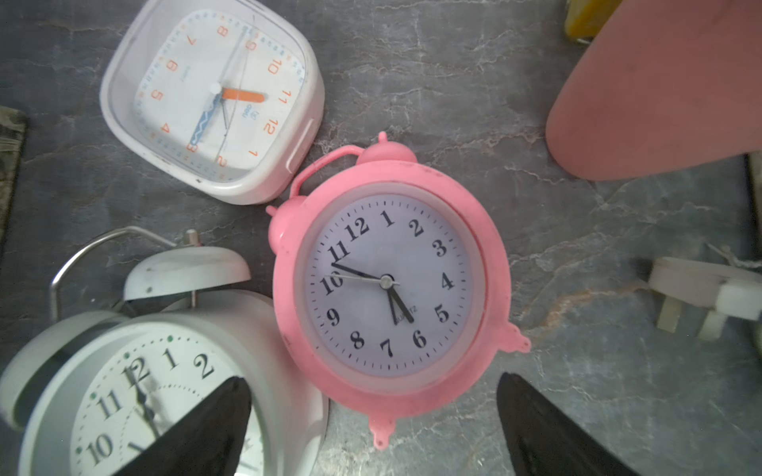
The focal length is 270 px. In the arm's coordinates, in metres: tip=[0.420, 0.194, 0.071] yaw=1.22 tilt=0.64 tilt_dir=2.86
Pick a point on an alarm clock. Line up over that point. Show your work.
Alarm clock: at (393, 276)
Spot straight below the gripper: (377, 367)
Offset right in the image ≈ 0.007 m
Offset up in the image ≈ 0.038 m
Image right, in the arm's axes = (cos(yaw), sin(yaw)) = (cos(1.22), sin(1.22)) = (0.344, 0.939)
Image up, in the arm's axes = (-sin(yaw), cos(yaw)) = (-0.939, 0.344)
Move = offset right × image right + offset up × image up = 0.007 × (0.344, 0.939) + 0.038 × (-0.939, 0.344) = (-0.033, 0.020) m
Target = tip + move = (0.420, 0.194) + (-0.033, 0.020) = (0.387, 0.214) m
Distance to move = √((-0.033)² + 0.020²) = 0.039 m
Already lined up (within 0.02 m)? 0.039 ≥ 0.02, so no
